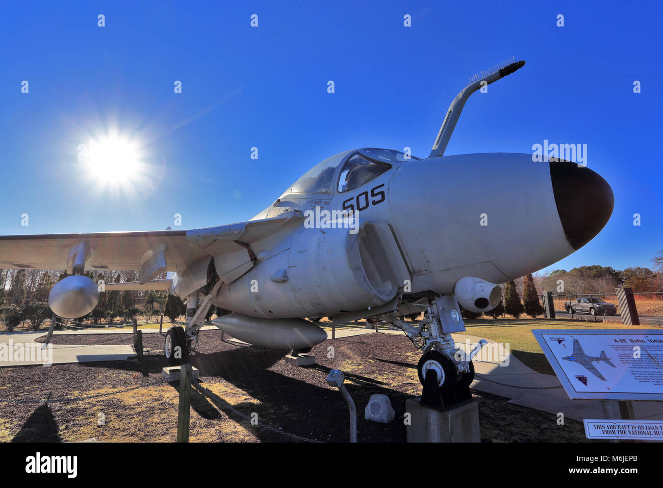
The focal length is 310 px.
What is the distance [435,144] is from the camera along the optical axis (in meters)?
5.82

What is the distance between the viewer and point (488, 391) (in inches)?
233

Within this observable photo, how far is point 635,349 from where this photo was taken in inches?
113

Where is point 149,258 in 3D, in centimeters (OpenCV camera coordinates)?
(-374, 29, 637)

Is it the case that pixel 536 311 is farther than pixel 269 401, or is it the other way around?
pixel 536 311

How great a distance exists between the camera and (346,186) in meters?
4.93

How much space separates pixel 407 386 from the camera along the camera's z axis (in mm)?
6180

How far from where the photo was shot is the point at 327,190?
16.9 feet

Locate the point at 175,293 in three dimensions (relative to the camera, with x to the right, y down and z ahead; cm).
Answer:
(-427, 134, 848)

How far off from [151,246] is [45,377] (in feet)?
13.5

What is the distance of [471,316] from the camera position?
24438 millimetres

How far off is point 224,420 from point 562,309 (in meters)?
44.8

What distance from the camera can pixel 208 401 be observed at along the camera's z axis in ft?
17.5

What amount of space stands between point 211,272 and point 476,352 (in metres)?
5.22

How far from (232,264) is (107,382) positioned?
12.3 feet

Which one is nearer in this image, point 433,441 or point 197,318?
point 433,441

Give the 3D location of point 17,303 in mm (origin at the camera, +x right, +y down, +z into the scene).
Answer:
(-31315, 5978, 31000)

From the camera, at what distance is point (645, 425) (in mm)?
2312

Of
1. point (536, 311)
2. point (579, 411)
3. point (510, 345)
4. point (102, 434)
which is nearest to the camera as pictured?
point (102, 434)

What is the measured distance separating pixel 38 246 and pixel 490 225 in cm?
775

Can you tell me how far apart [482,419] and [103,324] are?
94.1ft

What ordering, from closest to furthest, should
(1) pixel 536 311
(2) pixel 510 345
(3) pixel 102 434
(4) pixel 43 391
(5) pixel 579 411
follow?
(3) pixel 102 434 → (5) pixel 579 411 → (4) pixel 43 391 → (2) pixel 510 345 → (1) pixel 536 311

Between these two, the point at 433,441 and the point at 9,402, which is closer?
the point at 433,441
